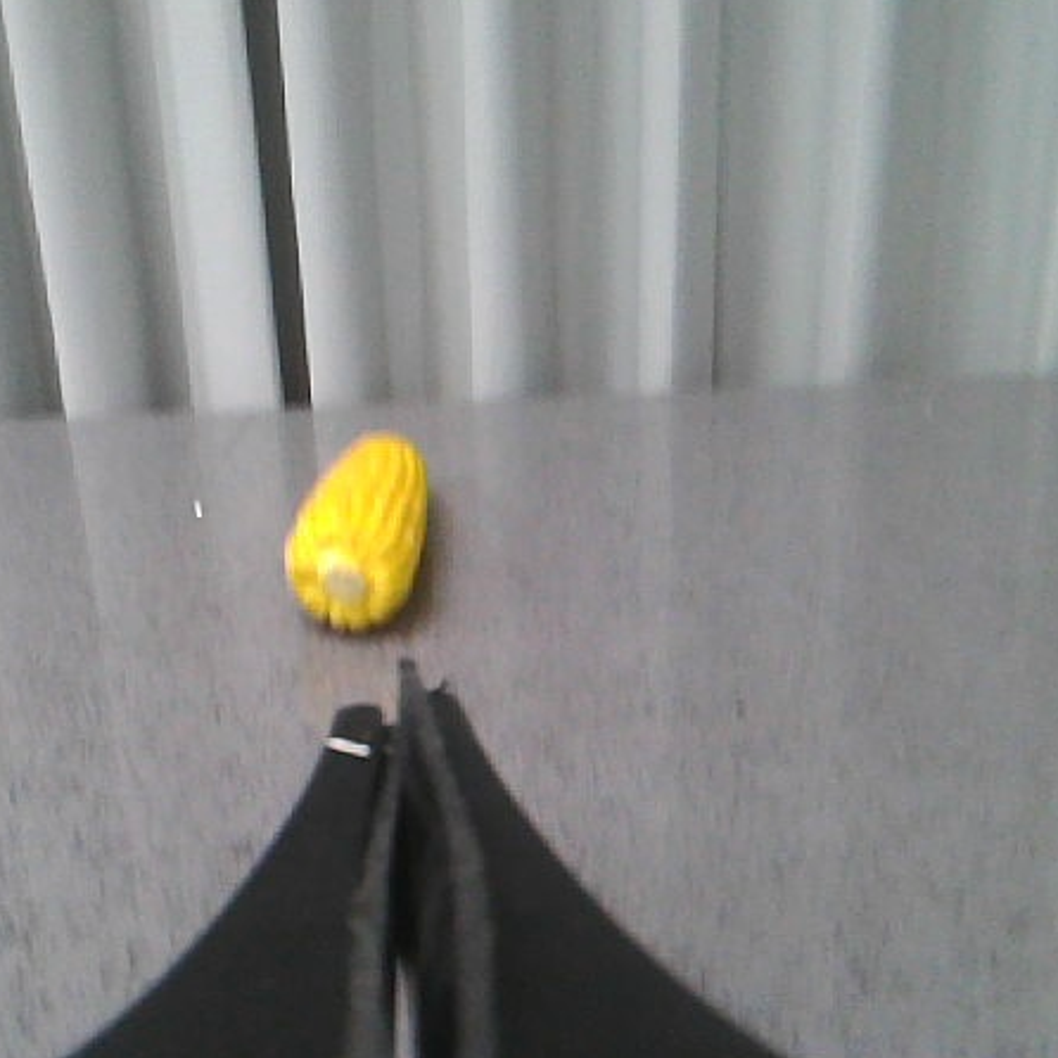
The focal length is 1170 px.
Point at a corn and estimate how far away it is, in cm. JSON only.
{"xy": [359, 527], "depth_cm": 45.0}
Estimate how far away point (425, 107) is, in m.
0.746
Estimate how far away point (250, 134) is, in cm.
75.7
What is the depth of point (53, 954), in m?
0.294
